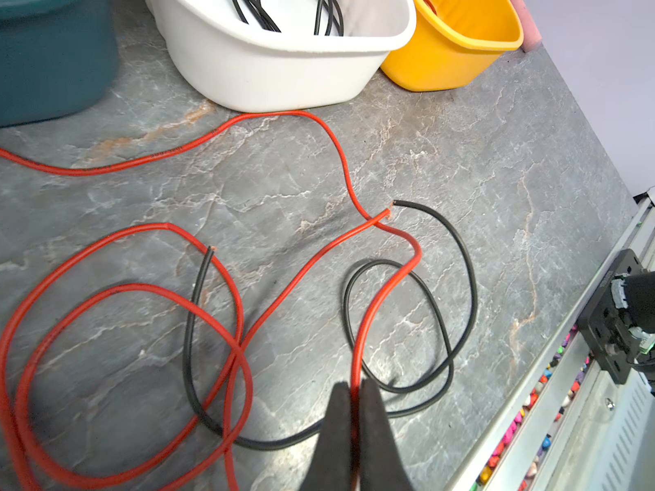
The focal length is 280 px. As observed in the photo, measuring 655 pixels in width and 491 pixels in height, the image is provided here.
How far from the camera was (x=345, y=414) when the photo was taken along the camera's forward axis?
77mm

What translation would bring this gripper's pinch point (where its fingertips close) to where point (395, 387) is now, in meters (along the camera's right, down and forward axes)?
(0.037, 0.033, 0.077)

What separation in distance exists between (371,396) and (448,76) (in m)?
0.268

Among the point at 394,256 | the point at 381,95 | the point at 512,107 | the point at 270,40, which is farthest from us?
the point at 512,107

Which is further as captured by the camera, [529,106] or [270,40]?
[529,106]

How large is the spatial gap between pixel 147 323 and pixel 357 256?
0.120 m

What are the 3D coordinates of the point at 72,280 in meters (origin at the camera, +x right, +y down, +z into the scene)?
(-0.111, 0.014, 0.131)

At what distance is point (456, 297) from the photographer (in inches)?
8.35

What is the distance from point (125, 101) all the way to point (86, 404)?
142 millimetres

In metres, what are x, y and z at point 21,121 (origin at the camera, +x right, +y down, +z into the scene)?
(-0.138, -0.053, 0.136)

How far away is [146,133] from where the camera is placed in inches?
6.32

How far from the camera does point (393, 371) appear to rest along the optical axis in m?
0.174

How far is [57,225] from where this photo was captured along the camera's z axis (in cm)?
13.5

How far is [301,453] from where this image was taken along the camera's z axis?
0.143 m

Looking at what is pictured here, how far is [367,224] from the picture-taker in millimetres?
179

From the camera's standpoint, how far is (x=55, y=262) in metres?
0.131

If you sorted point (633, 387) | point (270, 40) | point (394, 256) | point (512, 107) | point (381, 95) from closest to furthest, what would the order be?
point (270, 40) → point (394, 256) → point (381, 95) → point (633, 387) → point (512, 107)

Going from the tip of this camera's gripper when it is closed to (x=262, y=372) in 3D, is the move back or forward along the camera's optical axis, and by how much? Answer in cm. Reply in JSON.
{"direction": "forward", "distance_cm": 5.3}

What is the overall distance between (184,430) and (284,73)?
170mm

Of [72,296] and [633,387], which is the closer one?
[72,296]

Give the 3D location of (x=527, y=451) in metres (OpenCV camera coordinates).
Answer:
(0.153, 0.147, 0.200)

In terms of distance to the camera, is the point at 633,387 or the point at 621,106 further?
the point at 621,106

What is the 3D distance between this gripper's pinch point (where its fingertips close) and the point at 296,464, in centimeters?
7.4

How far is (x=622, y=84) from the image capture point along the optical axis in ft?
1.367

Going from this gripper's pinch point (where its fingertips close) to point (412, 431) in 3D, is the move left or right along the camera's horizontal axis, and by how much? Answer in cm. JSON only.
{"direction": "right", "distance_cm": 4.6}

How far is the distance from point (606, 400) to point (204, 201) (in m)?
0.381

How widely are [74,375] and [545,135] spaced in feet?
1.671
